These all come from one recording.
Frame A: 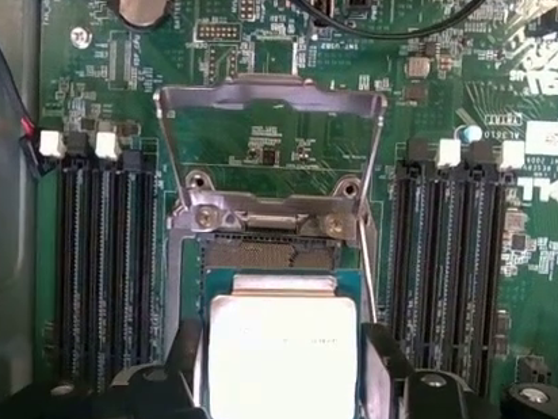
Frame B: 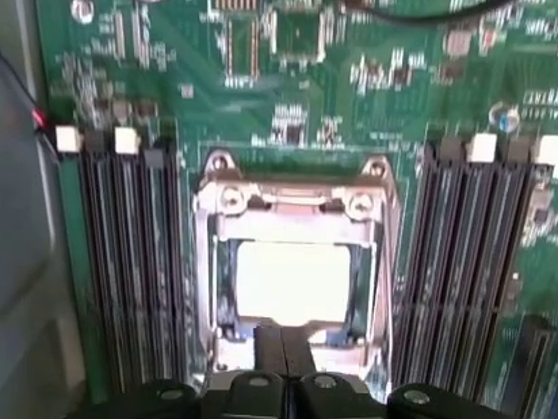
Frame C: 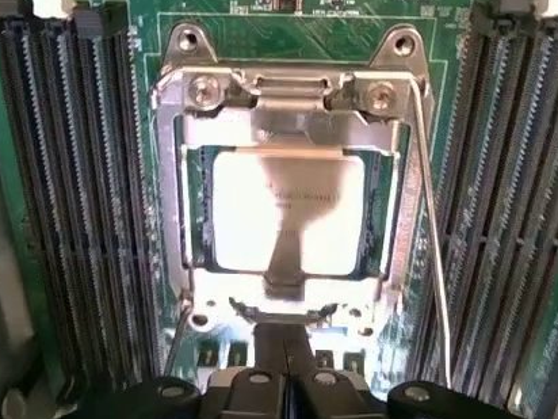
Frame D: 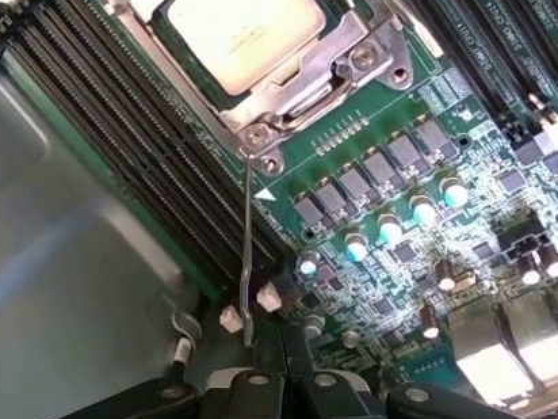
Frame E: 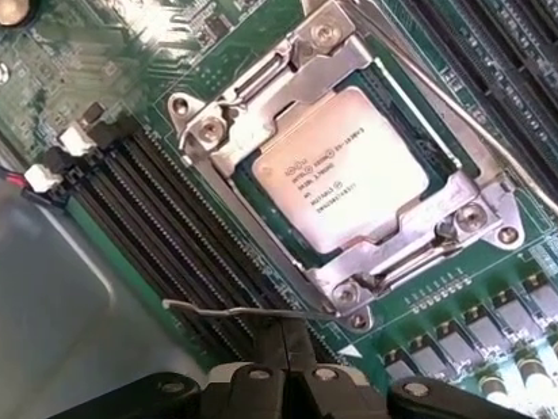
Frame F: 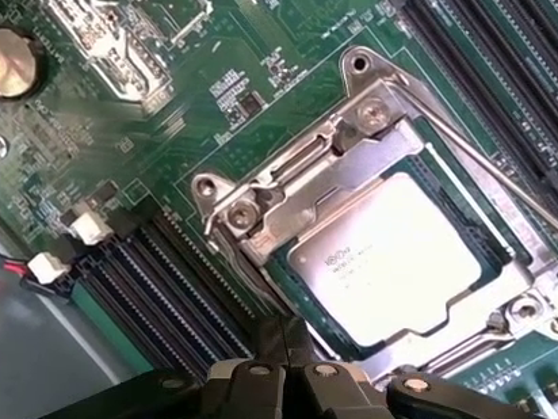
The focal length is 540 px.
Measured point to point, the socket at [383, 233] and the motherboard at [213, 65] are 7 centimetres apart.
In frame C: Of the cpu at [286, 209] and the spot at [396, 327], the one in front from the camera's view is the cpu at [286, 209].
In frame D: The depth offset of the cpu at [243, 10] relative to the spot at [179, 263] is -6 centimetres.
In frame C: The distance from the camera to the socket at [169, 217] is 16 centimetres.
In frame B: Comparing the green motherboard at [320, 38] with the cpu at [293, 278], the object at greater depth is the cpu.
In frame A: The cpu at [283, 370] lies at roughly 14 centimetres from the camera.
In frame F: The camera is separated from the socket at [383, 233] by 15 centimetres.
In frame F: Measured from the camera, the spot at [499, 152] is 15 centimetres away.
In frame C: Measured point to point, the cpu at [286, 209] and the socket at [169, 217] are 4 centimetres apart.
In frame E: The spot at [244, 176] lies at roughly 18 centimetres from the camera.
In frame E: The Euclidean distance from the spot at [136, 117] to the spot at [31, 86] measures 4 centimetres.
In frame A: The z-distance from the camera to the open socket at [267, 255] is 19 centimetres.
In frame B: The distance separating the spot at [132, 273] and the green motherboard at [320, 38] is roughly 12 centimetres.
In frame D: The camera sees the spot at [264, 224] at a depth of 21 centimetres.
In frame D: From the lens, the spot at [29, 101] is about 21 centimetres away.
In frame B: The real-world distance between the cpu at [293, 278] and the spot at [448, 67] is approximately 9 centimetres.
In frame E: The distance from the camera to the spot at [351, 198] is 17 centimetres.
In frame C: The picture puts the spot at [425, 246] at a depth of 16 centimetres.
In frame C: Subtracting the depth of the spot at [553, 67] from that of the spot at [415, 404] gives -3 centimetres.
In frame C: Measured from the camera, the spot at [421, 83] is 14 centimetres away.
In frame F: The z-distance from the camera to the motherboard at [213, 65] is 15 centimetres.
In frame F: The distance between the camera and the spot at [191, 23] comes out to 15 centimetres.
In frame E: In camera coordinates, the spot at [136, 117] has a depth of 18 centimetres.
